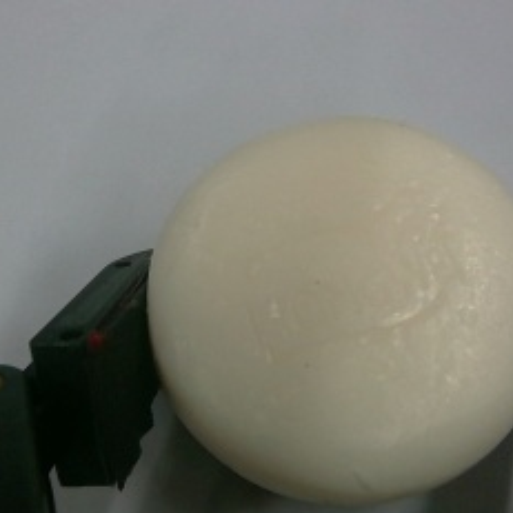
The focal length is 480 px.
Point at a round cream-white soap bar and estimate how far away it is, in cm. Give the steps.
Pixel: (351, 294)
Edges: (304, 125), (397, 495)
Size in the image = √((397 - 304)² + (495 - 125)²) = 382 px
Physical size ≈ 5.8 cm
Depth = focal length × physical size / size in the image = 480 × 5.8 / 382 = 7.3 cm
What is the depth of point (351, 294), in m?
0.068
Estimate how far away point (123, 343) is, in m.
0.073
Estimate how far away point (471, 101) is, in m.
0.130
